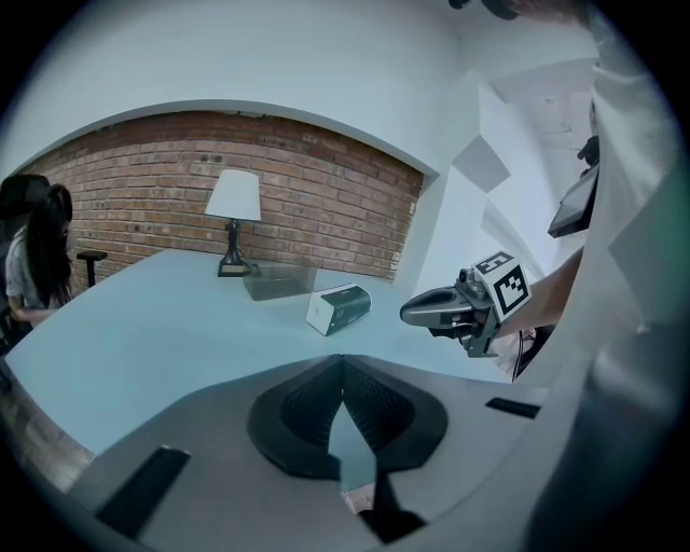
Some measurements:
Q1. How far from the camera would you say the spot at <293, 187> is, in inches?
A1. 26.9 in.

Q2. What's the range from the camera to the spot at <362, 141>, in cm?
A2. 64.0 cm.

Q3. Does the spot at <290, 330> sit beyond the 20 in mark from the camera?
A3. No.

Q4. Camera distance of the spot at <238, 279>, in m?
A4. 0.499 m.

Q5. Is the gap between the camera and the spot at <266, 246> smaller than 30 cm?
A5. No.

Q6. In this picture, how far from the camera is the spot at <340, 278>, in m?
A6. 0.775 m.

